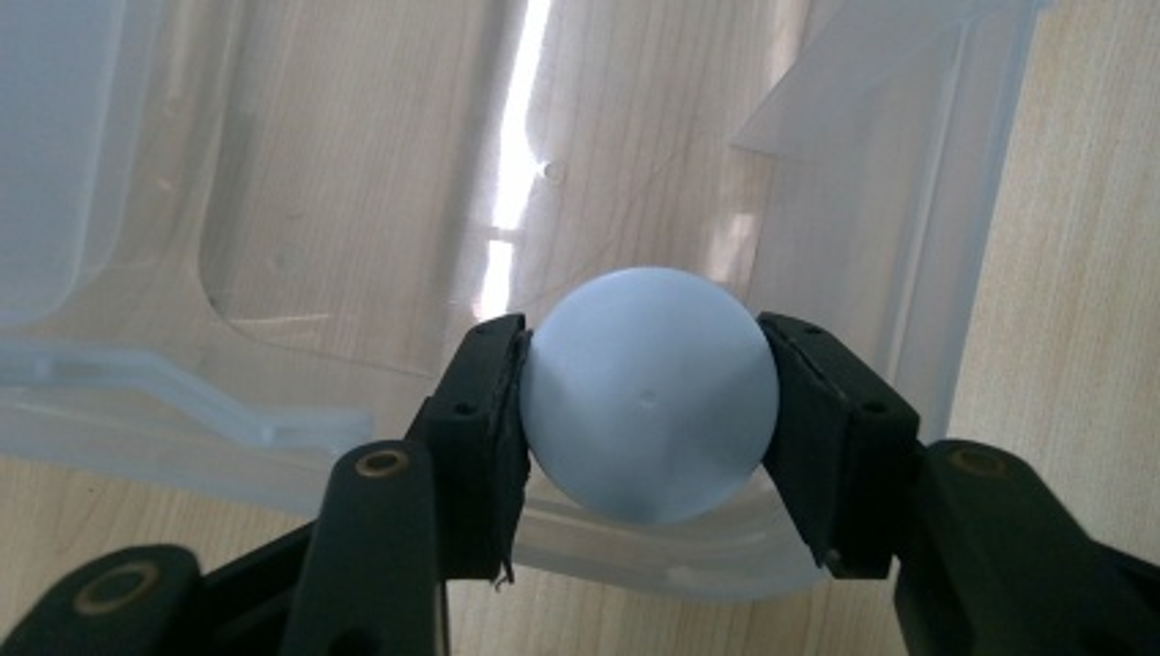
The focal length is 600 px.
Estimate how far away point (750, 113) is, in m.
0.184
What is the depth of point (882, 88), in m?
0.183
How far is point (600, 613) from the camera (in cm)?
19.0
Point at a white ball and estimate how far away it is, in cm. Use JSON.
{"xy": [649, 373], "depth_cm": 8.6}
